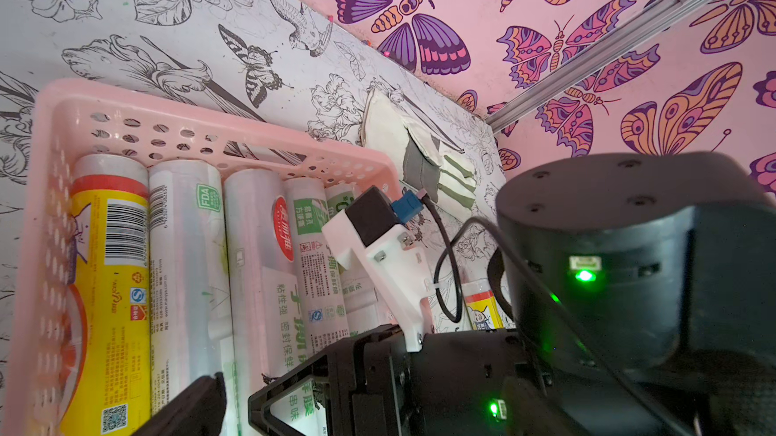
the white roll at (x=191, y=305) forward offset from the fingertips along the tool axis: 8.5 centimeters
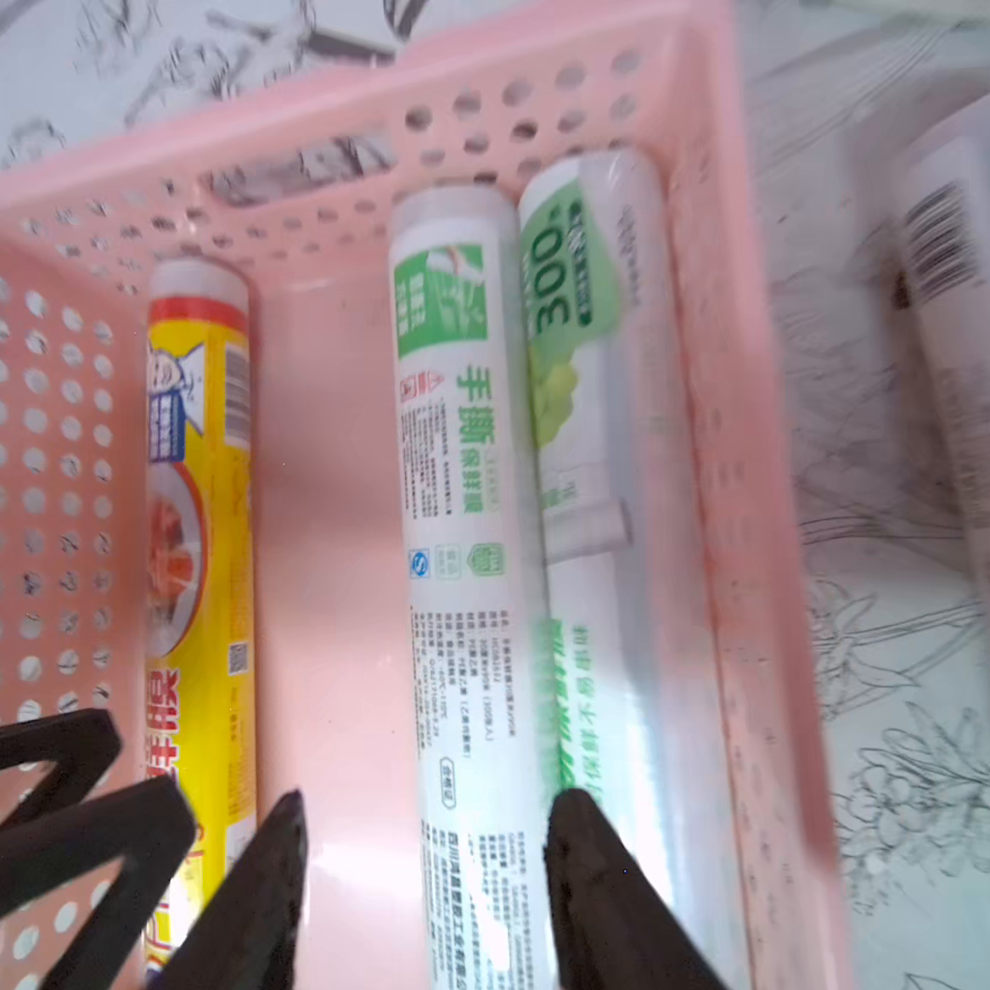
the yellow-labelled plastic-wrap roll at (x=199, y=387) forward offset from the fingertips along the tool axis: 15.4 centimeters
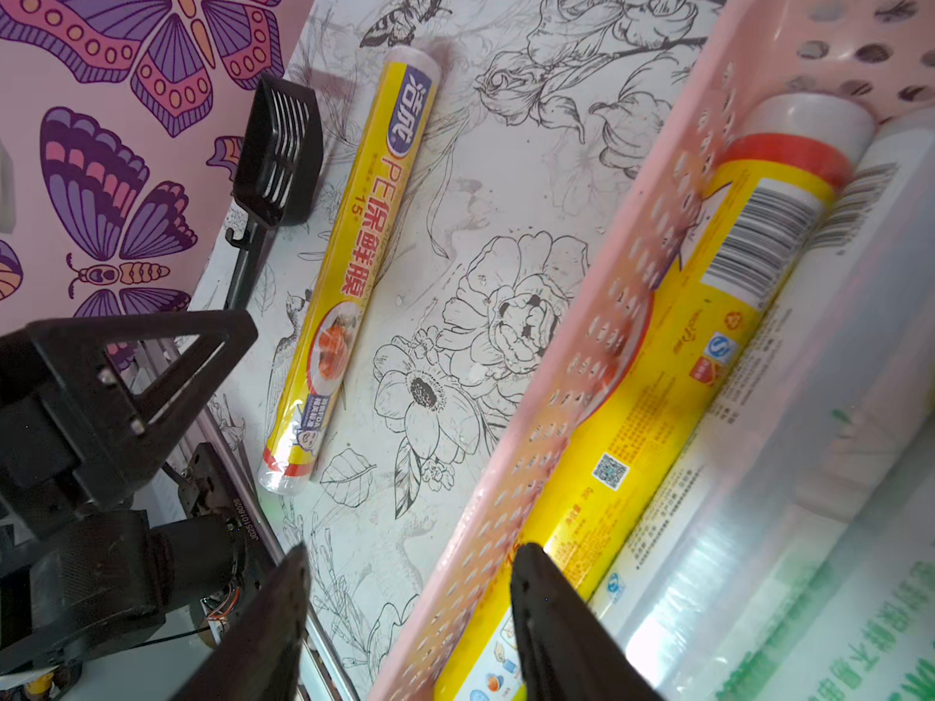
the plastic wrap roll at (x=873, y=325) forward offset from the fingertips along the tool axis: 4.7 centimeters
